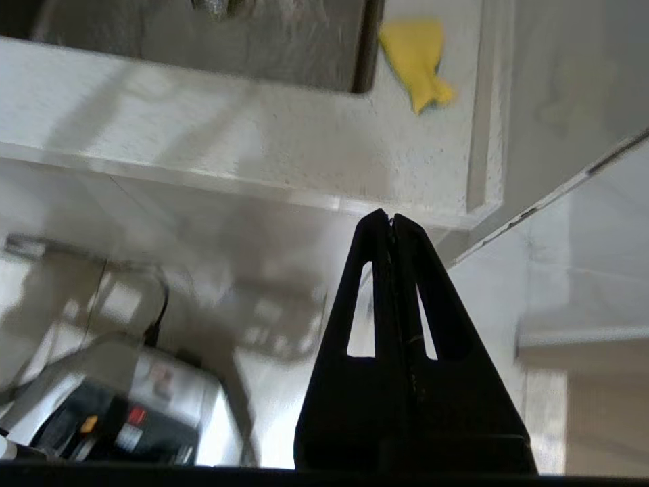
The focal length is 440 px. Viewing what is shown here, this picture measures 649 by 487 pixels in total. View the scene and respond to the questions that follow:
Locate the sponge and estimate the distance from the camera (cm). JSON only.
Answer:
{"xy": [418, 57], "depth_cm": 41.9}

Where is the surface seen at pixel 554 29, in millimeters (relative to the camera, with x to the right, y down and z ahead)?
(176, -164, 324)

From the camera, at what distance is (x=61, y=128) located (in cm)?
41.2

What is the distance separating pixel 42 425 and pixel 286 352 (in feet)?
1.877

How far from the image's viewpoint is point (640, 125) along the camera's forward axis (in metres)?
0.207

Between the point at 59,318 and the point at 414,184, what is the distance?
1.183m

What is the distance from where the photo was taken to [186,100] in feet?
1.370

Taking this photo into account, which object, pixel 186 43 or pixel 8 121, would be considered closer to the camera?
pixel 8 121

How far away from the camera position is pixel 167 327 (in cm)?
123.4

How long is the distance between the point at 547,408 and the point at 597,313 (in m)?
0.613

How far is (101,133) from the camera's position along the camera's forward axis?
410 mm

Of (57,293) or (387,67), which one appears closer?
(387,67)

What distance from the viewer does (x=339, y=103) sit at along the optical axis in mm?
420

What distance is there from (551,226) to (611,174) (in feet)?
0.304

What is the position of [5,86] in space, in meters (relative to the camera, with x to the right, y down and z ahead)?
(-0.300, -0.148, 0.425)

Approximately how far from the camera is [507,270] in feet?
1.646

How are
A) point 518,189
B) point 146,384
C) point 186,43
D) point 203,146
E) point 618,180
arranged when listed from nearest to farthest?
point 618,180
point 518,189
point 203,146
point 186,43
point 146,384

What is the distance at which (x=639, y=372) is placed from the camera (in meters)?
0.764
